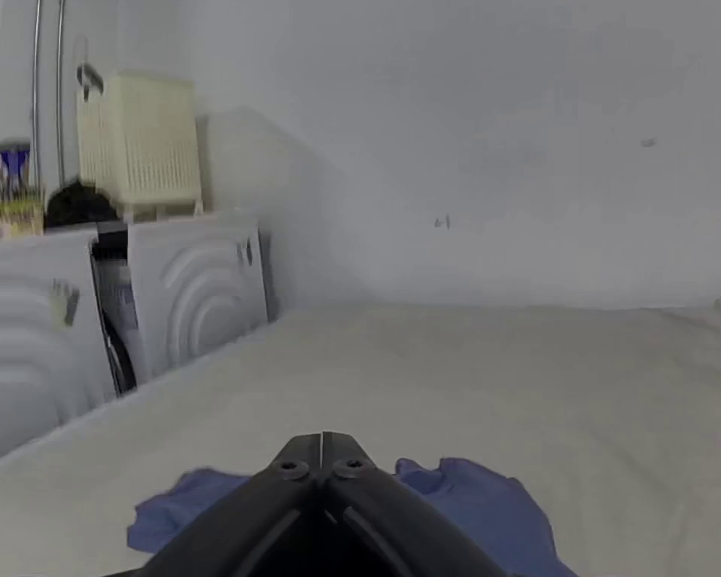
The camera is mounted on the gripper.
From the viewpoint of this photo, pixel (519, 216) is 1205 mm away.
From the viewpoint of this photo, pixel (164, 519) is 399 mm away.
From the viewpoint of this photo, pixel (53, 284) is 698 mm away.
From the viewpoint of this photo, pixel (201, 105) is 1542 mm away.
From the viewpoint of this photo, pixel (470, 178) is 1237 mm away.
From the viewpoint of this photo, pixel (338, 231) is 1435 mm away.
